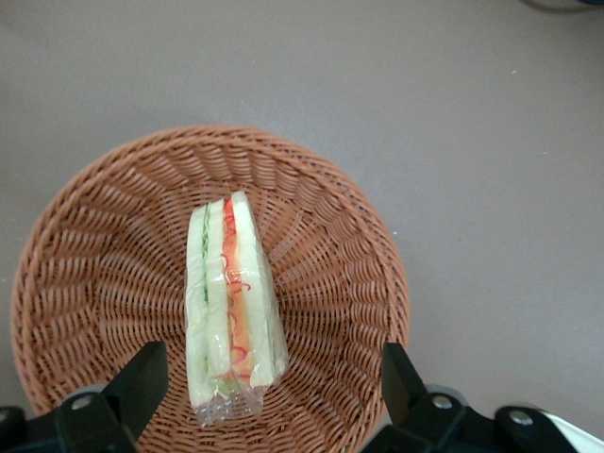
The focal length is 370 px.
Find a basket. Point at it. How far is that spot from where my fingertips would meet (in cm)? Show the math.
Where the fingertips would meet: pixel (277, 348), depth ≈ 16.3 cm
Basket: pixel (99, 280), depth ≈ 30.7 cm
Forward = object depth - fingertip depth = 30.7 - 16.3 = 14.4 cm
Right of the fingertips ≈ -16.1 cm
Down from the fingertips ≈ -1.1 cm
Straight-line distance = √(forward² + right² + down²) = √(14.4² + (-16.1)² + (-1.1)²) = 21.6 cm
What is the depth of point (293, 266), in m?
0.31
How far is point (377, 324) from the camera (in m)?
0.29
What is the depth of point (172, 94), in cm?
31.3
